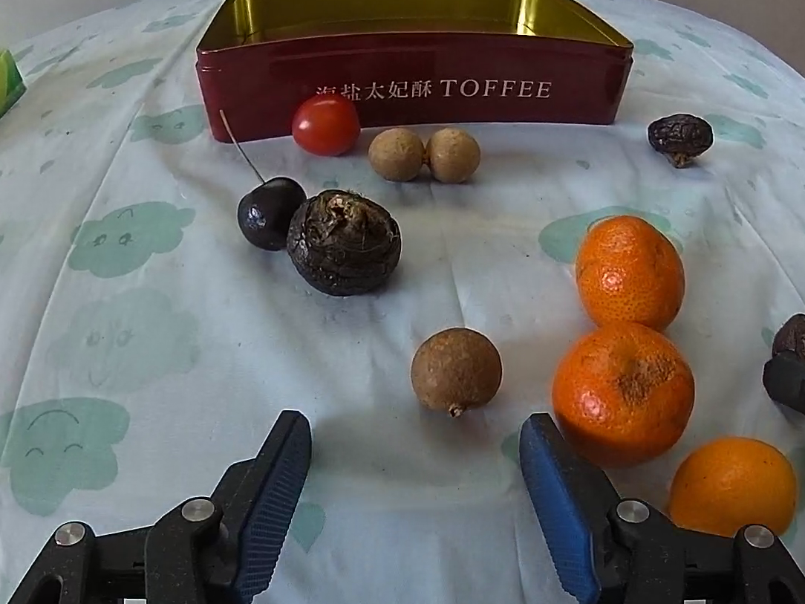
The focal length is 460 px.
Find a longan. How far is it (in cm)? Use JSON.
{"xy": [455, 371], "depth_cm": 11.9}
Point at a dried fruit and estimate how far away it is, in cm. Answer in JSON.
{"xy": [679, 137], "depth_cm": 20.6}
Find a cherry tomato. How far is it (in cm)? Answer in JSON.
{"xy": [324, 125], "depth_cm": 18.7}
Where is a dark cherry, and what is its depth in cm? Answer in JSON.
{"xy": [268, 212], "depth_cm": 15.4}
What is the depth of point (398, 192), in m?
0.189
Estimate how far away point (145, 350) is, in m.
0.138
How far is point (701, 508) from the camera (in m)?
0.092
